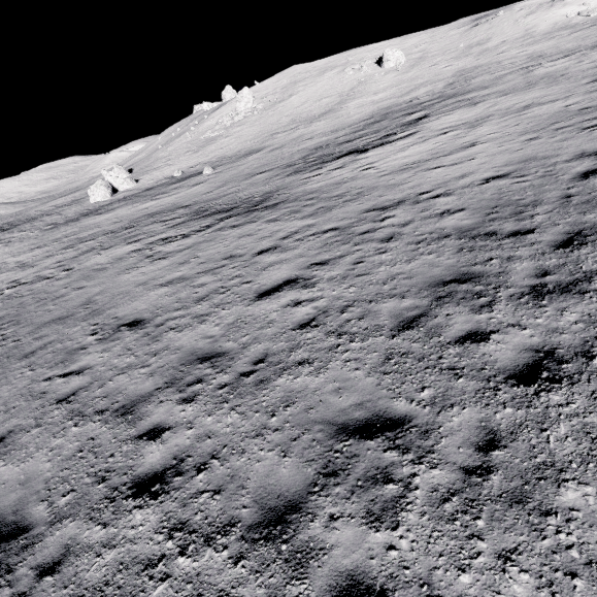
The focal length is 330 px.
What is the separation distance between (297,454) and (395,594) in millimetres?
1902

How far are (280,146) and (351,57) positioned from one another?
34227 millimetres

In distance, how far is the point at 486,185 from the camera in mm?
11204

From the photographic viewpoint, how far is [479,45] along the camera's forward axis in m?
43.0

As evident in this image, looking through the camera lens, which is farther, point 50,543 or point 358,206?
point 358,206

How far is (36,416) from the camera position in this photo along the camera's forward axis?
7.30 meters

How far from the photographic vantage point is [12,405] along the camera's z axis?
796 cm

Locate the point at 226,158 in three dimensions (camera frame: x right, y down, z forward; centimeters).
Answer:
(-866, -1678, 3936)

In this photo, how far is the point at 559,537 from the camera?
10.4 ft

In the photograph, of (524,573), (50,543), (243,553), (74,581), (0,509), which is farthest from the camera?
(0,509)

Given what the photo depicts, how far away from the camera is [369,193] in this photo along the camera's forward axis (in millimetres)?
13962

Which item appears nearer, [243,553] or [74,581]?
[243,553]

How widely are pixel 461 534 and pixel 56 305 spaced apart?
1550cm

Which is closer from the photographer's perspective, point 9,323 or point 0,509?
point 0,509

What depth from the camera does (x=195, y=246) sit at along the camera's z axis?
1465cm

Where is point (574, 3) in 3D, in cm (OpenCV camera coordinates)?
(3443, -3680, 4160)

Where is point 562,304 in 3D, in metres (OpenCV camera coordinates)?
(4.50, 0.10, 5.68)

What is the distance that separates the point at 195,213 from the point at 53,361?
13.0m

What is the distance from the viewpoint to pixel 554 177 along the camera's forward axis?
1017 cm

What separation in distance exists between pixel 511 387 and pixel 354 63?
62041 mm

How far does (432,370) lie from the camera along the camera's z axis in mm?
5266

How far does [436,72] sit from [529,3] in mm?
27808

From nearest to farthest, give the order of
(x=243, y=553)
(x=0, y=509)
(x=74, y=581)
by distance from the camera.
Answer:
(x=243, y=553)
(x=74, y=581)
(x=0, y=509)
